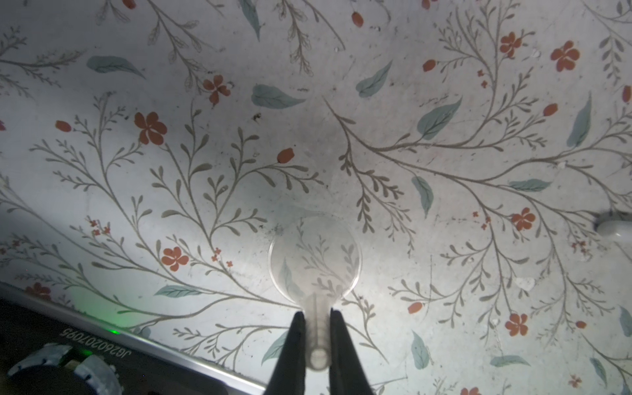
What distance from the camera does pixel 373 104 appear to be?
136mm

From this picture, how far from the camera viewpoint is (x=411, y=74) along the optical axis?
0.440 ft

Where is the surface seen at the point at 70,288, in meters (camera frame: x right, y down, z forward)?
(-0.164, 0.056, 0.147)

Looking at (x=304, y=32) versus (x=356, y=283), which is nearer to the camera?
(x=304, y=32)

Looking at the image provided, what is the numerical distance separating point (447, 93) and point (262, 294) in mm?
170

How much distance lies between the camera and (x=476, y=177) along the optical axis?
145 millimetres

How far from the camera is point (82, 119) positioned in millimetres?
132

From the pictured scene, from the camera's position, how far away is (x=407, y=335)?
0.16 meters

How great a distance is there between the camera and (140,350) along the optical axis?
15.5cm

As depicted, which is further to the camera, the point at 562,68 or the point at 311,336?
the point at 562,68

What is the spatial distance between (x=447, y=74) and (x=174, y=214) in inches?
7.42

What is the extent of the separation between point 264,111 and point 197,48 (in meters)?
0.05

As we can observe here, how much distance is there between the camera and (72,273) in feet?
0.48

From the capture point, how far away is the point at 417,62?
0.437 ft

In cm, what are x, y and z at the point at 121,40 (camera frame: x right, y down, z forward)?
(-11.1, -8.4, 12.6)

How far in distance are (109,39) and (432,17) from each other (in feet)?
0.61

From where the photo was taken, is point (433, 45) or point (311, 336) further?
point (433, 45)

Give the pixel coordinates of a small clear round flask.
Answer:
(314,260)
